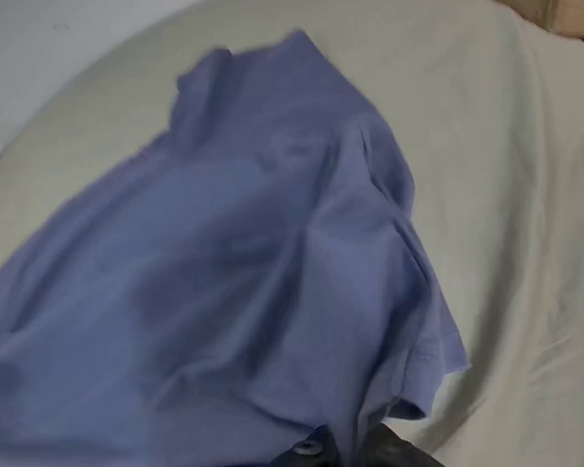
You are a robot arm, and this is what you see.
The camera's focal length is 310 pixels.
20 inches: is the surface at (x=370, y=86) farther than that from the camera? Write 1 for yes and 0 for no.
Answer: 0
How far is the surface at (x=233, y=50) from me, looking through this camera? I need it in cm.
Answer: It's about 37.7 centimetres away.
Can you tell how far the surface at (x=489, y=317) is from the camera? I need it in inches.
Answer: I'd estimate 5.4 inches.
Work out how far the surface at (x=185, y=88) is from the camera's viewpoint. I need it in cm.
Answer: I'd say 31.8 centimetres.
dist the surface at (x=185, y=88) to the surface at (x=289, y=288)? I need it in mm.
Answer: Best guess: 267 millimetres.
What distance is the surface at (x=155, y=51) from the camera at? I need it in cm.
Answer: Its depth is about 50.6 centimetres.
